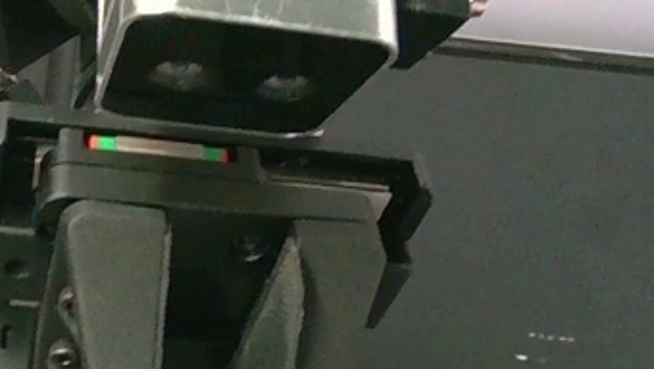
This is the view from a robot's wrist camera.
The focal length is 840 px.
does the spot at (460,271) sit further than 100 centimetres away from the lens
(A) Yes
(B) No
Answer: B
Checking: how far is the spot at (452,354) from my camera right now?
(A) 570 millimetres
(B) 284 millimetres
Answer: A
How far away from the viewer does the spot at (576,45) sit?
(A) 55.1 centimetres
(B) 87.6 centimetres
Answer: B
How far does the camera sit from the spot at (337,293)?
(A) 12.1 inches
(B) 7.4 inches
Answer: B
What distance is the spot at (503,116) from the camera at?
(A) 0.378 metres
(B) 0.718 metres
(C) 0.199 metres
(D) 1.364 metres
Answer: B
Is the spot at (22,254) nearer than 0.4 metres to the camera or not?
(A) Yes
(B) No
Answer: A
